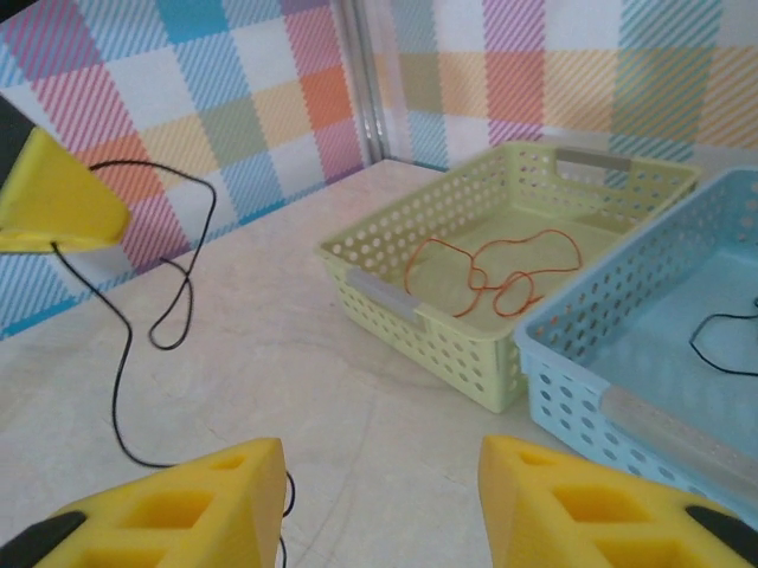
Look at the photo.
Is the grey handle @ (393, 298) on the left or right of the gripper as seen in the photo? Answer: right
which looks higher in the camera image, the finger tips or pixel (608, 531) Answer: the finger tips
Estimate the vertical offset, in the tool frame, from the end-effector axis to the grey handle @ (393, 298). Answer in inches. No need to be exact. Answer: down: 3
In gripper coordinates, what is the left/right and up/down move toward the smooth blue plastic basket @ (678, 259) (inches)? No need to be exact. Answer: right: 10 / down: 3
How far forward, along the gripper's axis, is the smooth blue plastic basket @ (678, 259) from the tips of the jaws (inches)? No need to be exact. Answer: 11
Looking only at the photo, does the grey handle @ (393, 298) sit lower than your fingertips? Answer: no
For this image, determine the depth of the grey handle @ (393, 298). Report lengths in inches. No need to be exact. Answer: 13
